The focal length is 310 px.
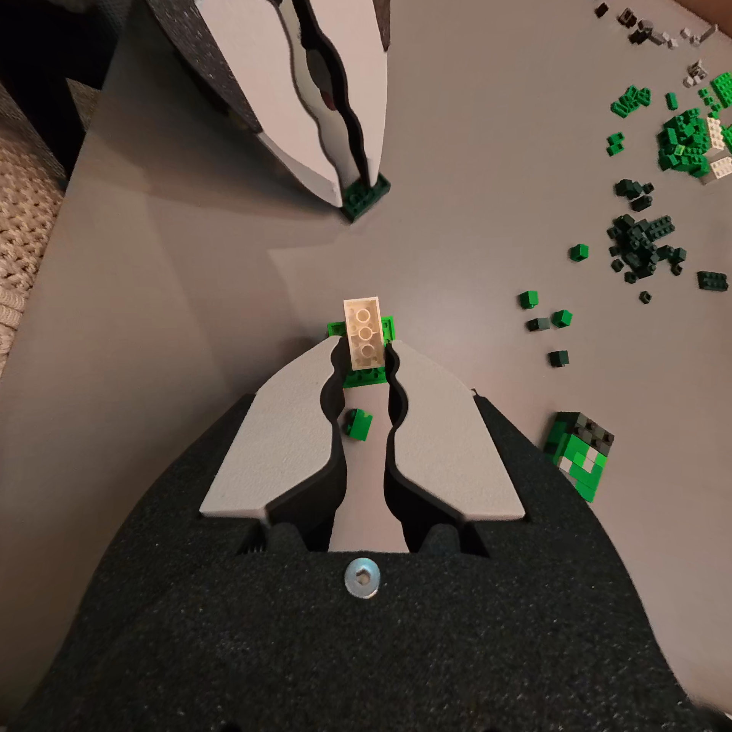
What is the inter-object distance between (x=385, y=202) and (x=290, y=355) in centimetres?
11.9

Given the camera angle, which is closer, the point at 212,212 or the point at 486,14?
the point at 212,212

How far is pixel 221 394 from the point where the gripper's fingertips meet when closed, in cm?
8.1

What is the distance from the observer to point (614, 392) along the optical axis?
0.769 ft

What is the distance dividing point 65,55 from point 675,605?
572 mm

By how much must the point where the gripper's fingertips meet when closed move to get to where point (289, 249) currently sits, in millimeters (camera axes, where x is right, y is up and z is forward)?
(-45, 58, 37)

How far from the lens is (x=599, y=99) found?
27.3cm

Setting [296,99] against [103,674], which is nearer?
[103,674]

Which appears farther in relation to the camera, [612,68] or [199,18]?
[612,68]

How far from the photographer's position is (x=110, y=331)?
150 mm

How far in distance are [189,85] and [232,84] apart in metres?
0.09

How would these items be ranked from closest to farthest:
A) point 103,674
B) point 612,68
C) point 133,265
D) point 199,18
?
point 103,674
point 199,18
point 133,265
point 612,68

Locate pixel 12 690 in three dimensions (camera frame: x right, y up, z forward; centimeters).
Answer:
(-14.4, -13.2, 12.4)

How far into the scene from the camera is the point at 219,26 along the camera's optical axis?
0.11m

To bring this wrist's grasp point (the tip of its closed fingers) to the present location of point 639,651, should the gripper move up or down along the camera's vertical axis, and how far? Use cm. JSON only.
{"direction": "down", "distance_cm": 5.2}

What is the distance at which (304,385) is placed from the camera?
0.318ft

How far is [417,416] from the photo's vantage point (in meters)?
0.09

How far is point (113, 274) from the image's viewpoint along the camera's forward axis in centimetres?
15.4

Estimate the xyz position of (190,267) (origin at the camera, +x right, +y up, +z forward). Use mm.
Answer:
(-94, 52, 164)

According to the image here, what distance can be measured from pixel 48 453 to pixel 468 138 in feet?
1.03

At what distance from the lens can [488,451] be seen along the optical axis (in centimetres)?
7.6

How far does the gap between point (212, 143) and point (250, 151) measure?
20mm

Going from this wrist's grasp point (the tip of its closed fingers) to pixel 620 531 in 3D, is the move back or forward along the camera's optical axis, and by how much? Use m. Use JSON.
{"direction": "forward", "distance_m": 0.076}

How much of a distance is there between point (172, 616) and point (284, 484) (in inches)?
1.07

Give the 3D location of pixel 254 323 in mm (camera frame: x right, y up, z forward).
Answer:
(-62, 23, 169)

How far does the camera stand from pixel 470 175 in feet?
0.73

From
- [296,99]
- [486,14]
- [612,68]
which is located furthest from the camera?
[612,68]
